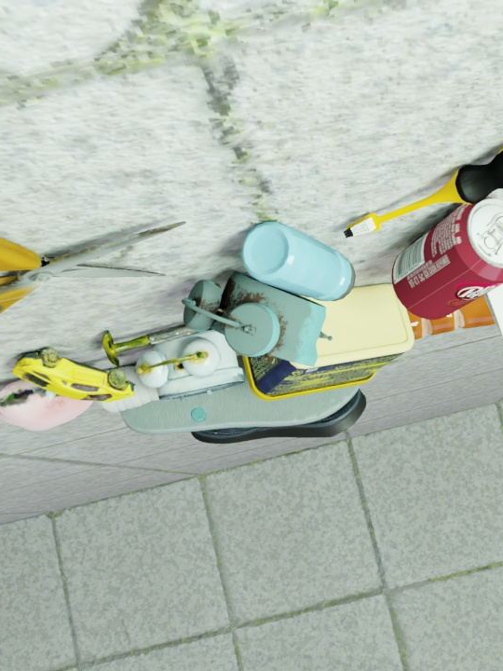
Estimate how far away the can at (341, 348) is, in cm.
80.6
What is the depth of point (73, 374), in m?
0.732
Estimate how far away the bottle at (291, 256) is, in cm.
60.0
